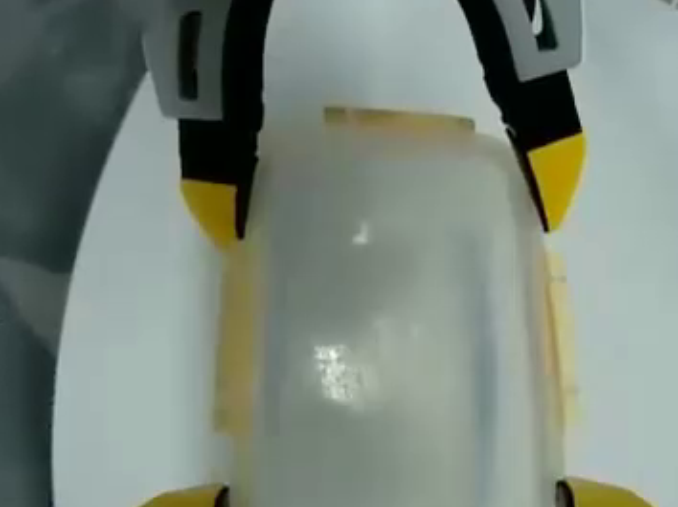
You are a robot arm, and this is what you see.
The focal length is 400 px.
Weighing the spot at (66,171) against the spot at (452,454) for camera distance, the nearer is the spot at (452,454).
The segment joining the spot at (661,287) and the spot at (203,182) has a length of 276 mm.
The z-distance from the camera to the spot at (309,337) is 179 mm.
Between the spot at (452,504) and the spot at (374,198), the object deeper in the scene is the spot at (374,198).
